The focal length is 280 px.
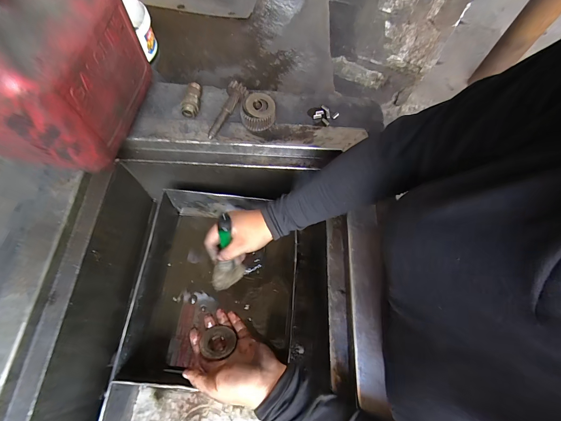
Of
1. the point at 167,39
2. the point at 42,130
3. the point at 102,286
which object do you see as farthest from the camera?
the point at 167,39

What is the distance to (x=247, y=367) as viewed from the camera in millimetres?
341

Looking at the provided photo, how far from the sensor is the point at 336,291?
0.433 m

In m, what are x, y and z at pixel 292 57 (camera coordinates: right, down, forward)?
(0.033, -0.419, 0.777)

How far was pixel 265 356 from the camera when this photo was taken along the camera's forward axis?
36.3 cm

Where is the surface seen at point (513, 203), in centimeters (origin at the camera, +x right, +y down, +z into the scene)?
(15.5, -0.4, 19.0)

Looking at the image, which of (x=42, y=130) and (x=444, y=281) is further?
(x=42, y=130)

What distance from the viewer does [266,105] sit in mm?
498

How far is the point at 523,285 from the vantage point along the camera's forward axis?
17.9cm

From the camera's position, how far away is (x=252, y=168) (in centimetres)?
52.5

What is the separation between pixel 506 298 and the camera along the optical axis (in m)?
0.185

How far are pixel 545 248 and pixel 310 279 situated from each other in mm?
472

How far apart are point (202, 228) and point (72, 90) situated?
0.456 meters

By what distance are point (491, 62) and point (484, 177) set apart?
5.566ft

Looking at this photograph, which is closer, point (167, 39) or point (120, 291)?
point (120, 291)

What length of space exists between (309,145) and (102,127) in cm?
32.5

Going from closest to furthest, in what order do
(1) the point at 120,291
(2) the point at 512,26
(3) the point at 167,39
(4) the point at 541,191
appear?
(4) the point at 541,191, (1) the point at 120,291, (3) the point at 167,39, (2) the point at 512,26

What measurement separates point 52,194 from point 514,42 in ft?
6.050

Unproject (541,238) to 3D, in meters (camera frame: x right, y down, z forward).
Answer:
(0.159, 0.017, 0.175)

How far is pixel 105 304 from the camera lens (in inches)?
20.16

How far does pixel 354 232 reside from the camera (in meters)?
0.440

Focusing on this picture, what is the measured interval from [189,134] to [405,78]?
49.78 inches

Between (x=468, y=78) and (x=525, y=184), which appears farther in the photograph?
(x=468, y=78)
